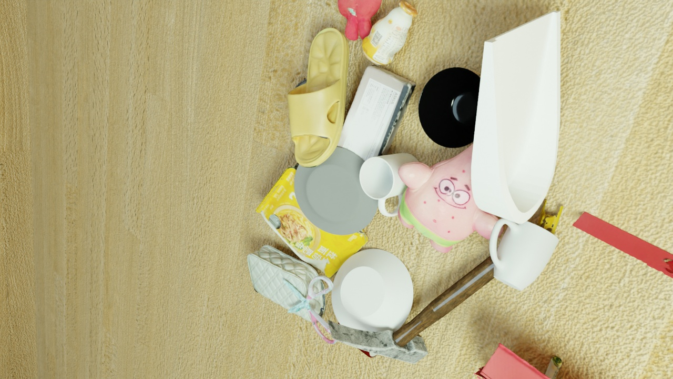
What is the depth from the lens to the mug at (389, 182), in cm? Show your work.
Edge pixels: (388, 154), (388, 217)
Physical size parallel to the image plane ≈ 11.1 cm
Apparent size = 217 − 154 = 63 px
Focal length ≈ 480 px
Depth = focal length × physical size ÷ apparent size = 480 × 11.1 ÷ 63 = 84.6 cm
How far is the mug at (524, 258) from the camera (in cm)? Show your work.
Edge pixels: (532, 223), (502, 282)
Physical size parallel to the image plane ≈ 9.7 cm
Apparent size = √((532 − 502)² + (282 − 223)²) = 66 px
Depth = focal length × physical size ÷ apparent size = 480 × 9.7 ÷ 66 = 70.5 cm
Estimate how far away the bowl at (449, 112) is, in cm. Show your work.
Edge pixels: (450, 67), (450, 148)
Physical size parallel to the image plane ≈ 12.9 cm
Apparent size = 148 − 67 = 81 px
Depth = focal length × physical size ÷ apparent size = 480 × 12.9 ÷ 81 = 76.4 cm
